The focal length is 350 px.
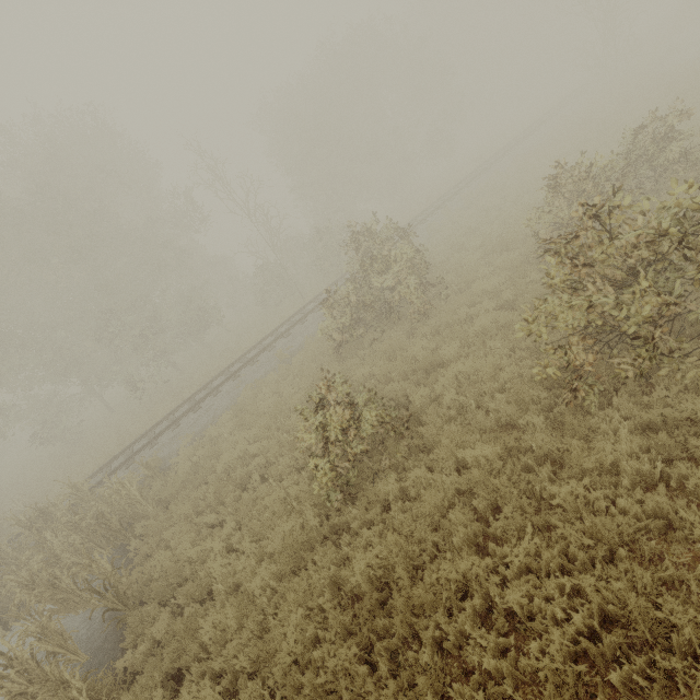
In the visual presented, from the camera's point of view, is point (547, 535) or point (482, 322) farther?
point (482, 322)

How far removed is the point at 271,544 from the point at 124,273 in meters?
21.0

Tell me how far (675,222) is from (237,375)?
14757 mm

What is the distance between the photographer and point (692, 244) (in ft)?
13.2

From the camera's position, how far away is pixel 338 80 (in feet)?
98.9

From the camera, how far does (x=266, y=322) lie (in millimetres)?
23719

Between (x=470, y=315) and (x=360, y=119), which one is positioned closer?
(x=470, y=315)

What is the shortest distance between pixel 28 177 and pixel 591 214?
2693 cm

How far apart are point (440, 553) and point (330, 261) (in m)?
19.9

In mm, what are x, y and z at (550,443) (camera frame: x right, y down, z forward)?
(3080, 1435, 5371)

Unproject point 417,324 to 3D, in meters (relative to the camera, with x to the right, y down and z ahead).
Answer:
(2.20, -0.84, 11.44)

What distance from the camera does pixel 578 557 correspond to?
4160mm

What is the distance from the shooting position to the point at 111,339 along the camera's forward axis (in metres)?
18.9

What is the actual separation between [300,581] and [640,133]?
13318mm

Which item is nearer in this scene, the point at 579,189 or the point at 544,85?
the point at 579,189

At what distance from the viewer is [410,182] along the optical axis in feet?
105

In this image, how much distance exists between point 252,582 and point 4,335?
73.8 ft

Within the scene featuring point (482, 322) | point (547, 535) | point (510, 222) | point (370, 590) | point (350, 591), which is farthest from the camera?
point (510, 222)

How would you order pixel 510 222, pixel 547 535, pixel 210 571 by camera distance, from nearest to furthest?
1. pixel 547 535
2. pixel 210 571
3. pixel 510 222

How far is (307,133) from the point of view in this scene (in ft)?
91.1

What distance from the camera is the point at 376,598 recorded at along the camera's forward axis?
5000 mm
